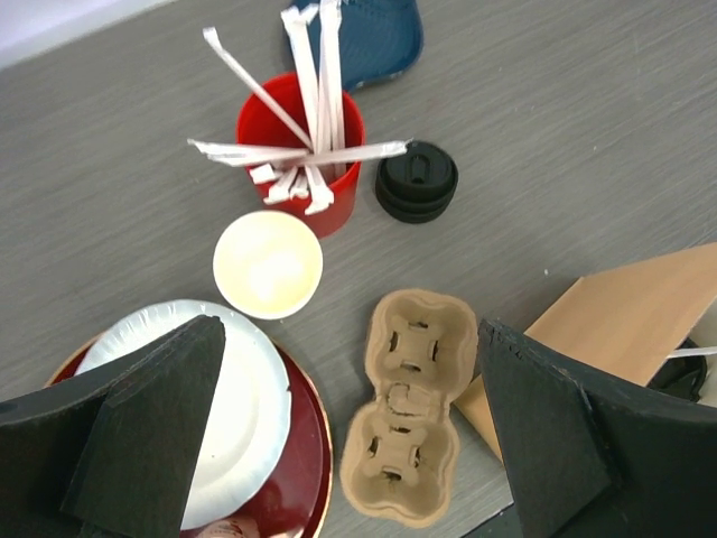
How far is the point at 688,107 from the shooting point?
56.2 centimetres

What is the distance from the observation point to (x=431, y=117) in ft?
1.751

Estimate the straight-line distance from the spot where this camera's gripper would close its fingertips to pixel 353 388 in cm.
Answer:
33.9

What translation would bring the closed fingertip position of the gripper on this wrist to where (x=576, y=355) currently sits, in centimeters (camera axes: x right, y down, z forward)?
(16.5, 4.5, 17.7)

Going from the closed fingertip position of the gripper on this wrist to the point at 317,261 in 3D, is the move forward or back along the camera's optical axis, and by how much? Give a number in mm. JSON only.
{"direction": "forward", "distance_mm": 218}

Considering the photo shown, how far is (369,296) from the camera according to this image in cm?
49.0

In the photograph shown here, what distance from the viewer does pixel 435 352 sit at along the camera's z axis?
0.460m

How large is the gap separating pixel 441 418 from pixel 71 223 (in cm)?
44.4

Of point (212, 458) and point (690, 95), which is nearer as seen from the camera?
point (212, 458)

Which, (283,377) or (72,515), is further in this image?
(283,377)

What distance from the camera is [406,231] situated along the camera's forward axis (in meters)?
0.506

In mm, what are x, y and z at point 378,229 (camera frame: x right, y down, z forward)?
(21, -48, 504)

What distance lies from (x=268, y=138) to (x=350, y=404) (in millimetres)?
281

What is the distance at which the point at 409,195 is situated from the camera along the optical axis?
18.25 inches

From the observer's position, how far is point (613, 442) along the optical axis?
73 mm

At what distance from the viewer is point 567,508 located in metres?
0.088

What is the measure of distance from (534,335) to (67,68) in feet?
2.024

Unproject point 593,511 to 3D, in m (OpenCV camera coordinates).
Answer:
(0.042, 0.044, 0.079)

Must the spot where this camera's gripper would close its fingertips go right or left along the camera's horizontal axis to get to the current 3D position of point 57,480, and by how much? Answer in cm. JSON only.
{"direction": "left", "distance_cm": 4.3}

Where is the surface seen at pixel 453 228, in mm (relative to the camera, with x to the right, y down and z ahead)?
(108, -50, 511)

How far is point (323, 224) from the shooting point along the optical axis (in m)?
0.453

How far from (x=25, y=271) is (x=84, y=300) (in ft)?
0.237

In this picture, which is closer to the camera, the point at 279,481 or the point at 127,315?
the point at 279,481

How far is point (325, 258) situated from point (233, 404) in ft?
0.592

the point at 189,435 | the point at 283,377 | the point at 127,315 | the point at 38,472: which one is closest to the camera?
the point at 38,472

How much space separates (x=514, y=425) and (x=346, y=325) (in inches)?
14.60

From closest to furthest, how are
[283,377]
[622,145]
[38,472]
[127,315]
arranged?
[38,472], [283,377], [127,315], [622,145]
